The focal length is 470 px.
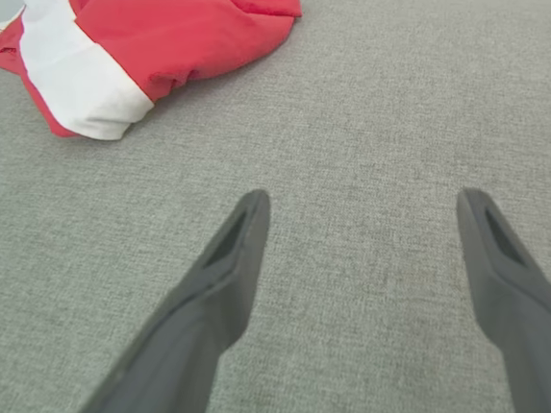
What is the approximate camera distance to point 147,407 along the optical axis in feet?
0.221

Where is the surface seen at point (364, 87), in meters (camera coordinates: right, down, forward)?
(0.050, -0.068, 0.259)

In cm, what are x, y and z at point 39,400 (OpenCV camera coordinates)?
(-7.8, 6.5, 17.2)

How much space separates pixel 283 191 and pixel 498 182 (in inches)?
3.86

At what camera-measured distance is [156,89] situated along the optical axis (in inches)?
9.75

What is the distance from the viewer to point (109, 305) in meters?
0.190

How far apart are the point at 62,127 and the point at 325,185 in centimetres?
13.1

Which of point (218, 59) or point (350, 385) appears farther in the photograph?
point (218, 59)

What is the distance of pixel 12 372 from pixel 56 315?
0.023 m

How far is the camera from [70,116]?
239mm

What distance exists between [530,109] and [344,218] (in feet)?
0.407

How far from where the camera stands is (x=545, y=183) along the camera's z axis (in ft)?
0.639

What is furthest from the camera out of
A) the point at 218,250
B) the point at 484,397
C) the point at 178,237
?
the point at 178,237

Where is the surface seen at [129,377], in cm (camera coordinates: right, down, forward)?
(-2.0, 2.4, 7.0)

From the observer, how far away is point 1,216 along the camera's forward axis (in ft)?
0.745

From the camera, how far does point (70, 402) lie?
0.170 metres

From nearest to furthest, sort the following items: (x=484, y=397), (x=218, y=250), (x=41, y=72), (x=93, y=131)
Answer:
1. (x=218, y=250)
2. (x=484, y=397)
3. (x=93, y=131)
4. (x=41, y=72)

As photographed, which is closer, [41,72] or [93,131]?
[93,131]

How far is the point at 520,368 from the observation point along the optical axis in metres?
0.070

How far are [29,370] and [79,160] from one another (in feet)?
0.341

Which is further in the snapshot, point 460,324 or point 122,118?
point 122,118

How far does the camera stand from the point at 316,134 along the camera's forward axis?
0.772ft

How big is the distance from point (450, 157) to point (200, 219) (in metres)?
0.118
